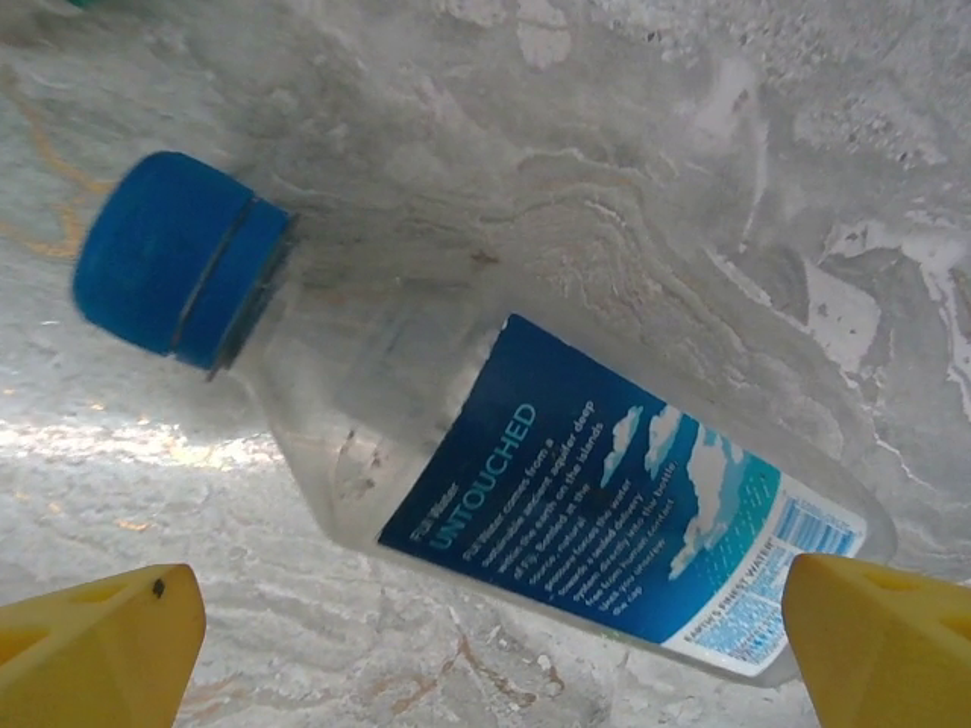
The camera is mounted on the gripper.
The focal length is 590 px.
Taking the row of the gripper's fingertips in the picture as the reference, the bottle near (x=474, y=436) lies above it.
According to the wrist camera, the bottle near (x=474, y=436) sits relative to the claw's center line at 2.8 cm up.
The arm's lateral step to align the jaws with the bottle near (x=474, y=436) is 0.3 cm left.
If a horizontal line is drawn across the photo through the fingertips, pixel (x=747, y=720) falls below it.
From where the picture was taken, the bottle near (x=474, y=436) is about 8.2 cm away.
